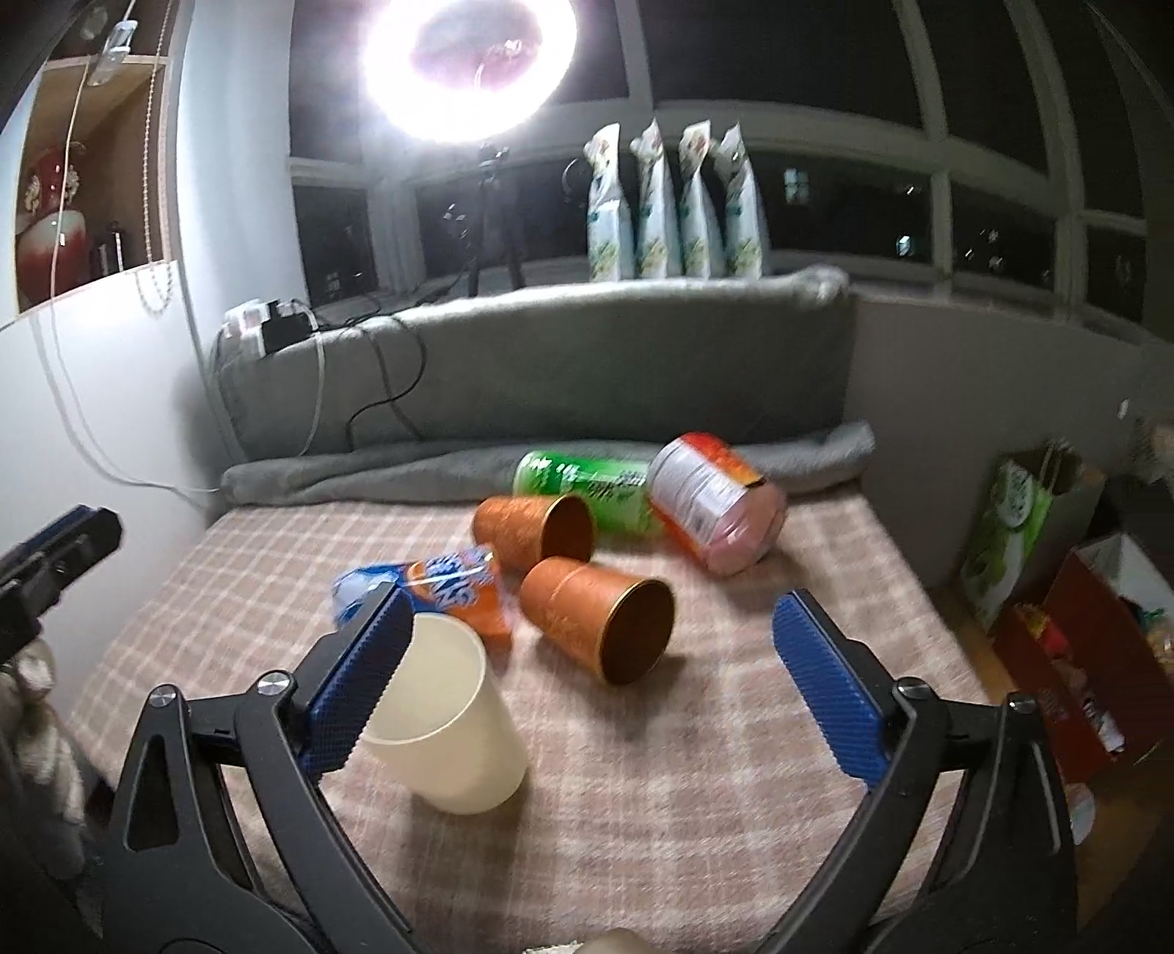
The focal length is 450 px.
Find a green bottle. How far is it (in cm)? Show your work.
Position in the image: (609, 485)
Edge pixels: (513, 485), (646, 498)
Apparent span = √((646 − 513)² + (498 − 485)²) = 134 px
True span ≈ 11.7 cm
Distance = focal length × true span ÷ apparent span = 450 × 11.7 ÷ 134 = 39.3 cm
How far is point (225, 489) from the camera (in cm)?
49.5
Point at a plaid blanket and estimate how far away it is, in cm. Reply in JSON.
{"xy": [679, 806], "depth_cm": 17.8}
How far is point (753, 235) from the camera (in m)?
0.504
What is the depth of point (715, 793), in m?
0.180
